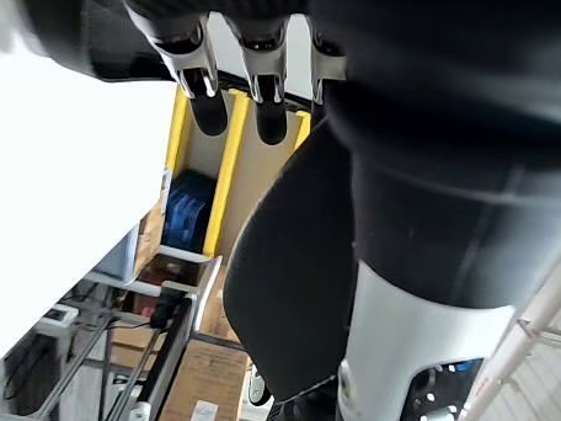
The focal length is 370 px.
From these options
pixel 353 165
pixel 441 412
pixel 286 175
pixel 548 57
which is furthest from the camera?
pixel 286 175

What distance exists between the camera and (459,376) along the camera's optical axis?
9.0cm

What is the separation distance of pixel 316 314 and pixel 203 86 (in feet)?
0.33

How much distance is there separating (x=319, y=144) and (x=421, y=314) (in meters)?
0.06

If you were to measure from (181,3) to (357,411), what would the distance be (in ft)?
0.39

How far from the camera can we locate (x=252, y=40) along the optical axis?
0.434ft

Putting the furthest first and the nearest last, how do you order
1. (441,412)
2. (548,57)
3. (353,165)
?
(441,412), (353,165), (548,57)

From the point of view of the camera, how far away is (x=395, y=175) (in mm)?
62

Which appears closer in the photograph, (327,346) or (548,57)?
(548,57)

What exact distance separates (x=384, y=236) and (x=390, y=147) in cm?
2.1

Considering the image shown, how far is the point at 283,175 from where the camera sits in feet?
0.42

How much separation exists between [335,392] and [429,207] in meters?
0.11

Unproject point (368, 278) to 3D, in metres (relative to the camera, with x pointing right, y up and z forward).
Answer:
(0.022, -0.017, 0.090)

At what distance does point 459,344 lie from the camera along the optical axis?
0.09 meters

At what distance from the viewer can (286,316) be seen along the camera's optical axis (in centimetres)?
14.1

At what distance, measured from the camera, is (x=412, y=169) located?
0.06 metres

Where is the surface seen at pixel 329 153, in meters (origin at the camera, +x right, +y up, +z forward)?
(0.016, 0.018, 0.118)

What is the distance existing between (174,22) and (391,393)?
0.375ft

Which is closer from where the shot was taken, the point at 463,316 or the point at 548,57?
the point at 548,57

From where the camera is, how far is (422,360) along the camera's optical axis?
9.0 cm

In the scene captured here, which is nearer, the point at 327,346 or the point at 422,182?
the point at 422,182

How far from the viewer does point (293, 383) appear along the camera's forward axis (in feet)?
0.49

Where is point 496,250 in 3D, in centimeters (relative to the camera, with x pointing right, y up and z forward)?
(4.0, -0.7, 6.4)
